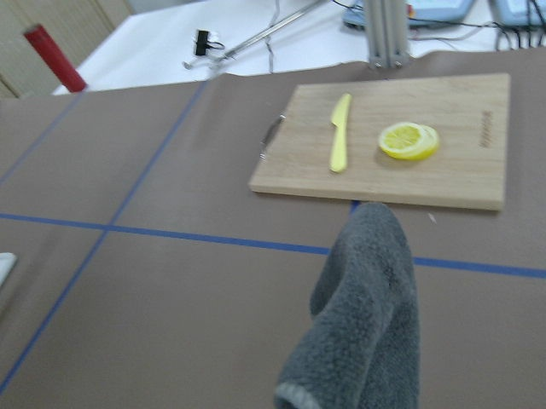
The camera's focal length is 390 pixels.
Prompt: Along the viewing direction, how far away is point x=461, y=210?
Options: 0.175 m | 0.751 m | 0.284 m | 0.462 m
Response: 0.462 m

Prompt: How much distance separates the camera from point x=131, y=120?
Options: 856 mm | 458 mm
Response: 856 mm

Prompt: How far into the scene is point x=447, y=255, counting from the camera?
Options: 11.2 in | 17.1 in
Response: 17.1 in

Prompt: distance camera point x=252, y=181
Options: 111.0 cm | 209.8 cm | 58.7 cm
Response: 58.7 cm

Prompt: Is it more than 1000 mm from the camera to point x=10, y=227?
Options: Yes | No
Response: No

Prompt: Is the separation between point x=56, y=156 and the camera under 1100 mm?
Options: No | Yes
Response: Yes

